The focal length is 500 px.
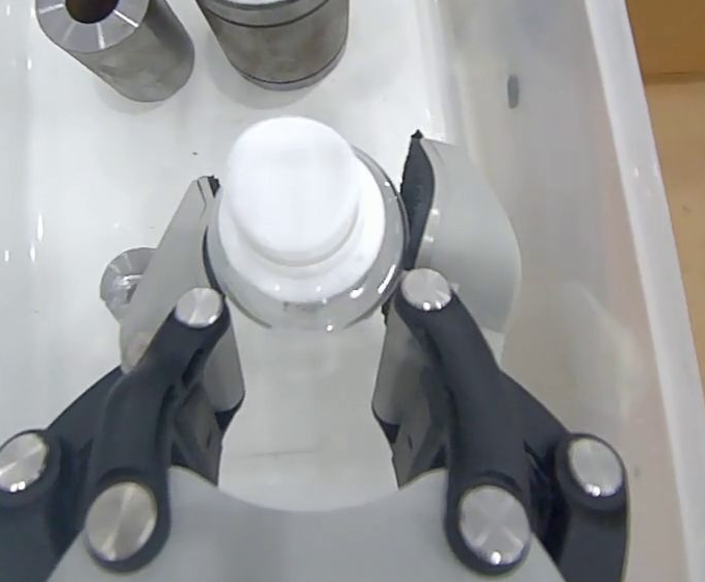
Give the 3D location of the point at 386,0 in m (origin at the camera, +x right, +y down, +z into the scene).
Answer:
(0.013, -0.118, 0.186)

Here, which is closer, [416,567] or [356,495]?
[416,567]

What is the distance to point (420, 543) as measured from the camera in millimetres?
65

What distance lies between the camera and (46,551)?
0.067m

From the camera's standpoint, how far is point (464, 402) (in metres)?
0.078

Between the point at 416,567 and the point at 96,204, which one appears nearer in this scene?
the point at 416,567

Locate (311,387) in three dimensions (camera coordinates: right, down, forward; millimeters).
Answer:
(-17, 36, 199)

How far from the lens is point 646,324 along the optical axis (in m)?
0.099

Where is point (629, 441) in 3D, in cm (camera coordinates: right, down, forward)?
(5.8, 3.1, 11.3)

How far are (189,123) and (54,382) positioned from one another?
113 mm

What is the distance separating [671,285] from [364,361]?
11.9 cm

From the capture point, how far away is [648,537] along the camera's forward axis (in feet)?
0.361

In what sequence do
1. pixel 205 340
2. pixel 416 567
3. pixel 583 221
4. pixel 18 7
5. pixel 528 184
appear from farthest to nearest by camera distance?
pixel 18 7 → pixel 528 184 → pixel 583 221 → pixel 205 340 → pixel 416 567

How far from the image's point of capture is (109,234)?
7.56 inches

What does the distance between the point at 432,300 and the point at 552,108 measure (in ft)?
0.212

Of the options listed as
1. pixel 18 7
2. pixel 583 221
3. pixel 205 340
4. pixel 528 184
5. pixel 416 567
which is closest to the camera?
pixel 416 567

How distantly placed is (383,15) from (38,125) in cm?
14.9

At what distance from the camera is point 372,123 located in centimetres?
19.0

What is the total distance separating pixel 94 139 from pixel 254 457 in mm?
139

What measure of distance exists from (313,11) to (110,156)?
0.358ft

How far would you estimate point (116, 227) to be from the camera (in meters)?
0.192

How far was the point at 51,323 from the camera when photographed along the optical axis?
194 mm

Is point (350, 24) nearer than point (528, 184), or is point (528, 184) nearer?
point (528, 184)
